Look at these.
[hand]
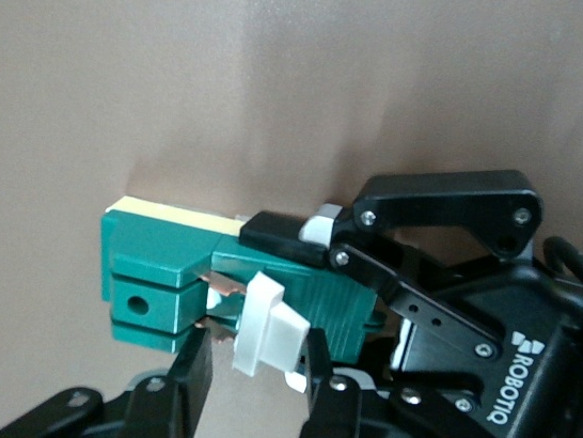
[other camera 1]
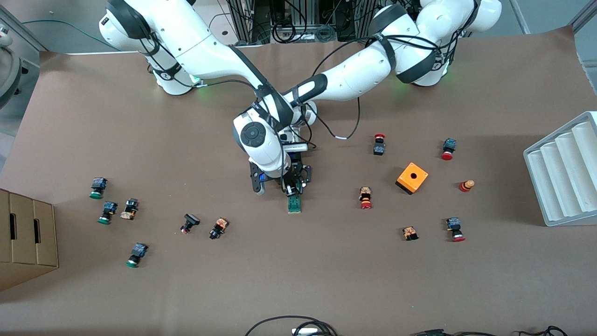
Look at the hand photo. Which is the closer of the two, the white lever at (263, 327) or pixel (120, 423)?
pixel (120, 423)
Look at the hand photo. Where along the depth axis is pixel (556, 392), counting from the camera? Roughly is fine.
around 142 millimetres
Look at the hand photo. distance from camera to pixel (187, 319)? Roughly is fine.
around 161 millimetres
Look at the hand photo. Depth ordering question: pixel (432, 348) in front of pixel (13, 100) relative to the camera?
yes
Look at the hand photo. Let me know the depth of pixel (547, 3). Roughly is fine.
around 141 millimetres
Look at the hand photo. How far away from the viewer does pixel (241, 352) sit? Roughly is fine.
around 157 millimetres
